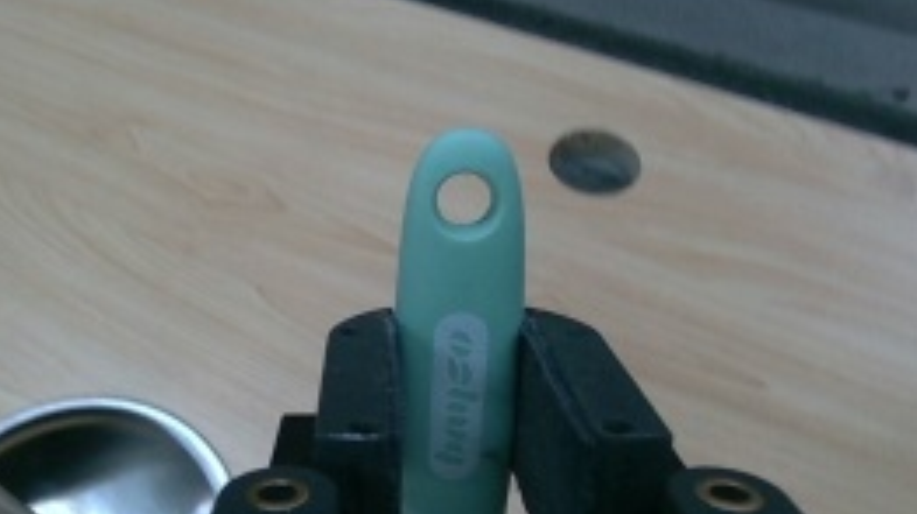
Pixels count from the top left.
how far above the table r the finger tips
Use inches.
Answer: 8.1
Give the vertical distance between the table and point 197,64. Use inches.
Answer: 0.0
